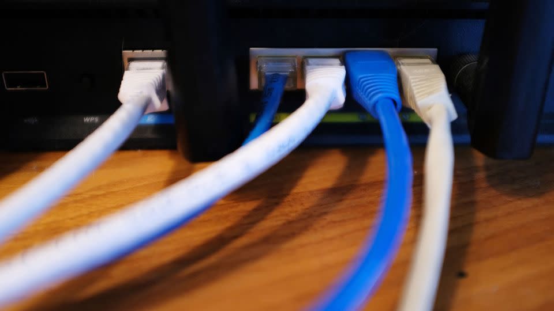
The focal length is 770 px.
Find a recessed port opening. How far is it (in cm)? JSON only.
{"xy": [318, 53], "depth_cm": 24.4}
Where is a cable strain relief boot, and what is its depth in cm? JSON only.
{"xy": [373, 78], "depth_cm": 22.7}
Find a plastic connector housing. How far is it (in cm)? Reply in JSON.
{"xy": [424, 86], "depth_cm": 22.5}
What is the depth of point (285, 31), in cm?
23.9
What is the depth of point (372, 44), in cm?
24.4
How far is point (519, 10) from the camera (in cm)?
20.1
